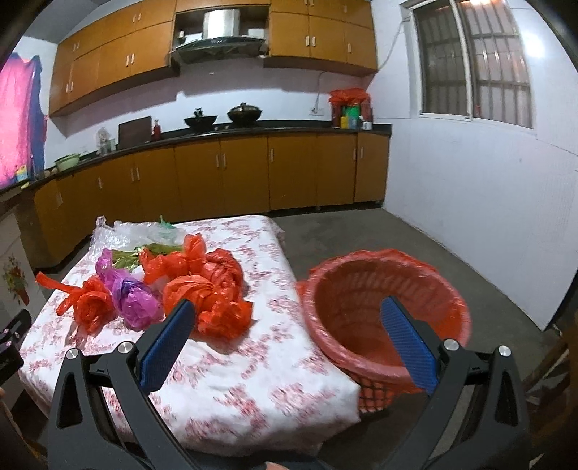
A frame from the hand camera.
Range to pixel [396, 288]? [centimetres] approximately 42.5 cm
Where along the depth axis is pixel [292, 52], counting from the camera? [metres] approximately 1.512 m
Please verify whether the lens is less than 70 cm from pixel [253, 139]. no
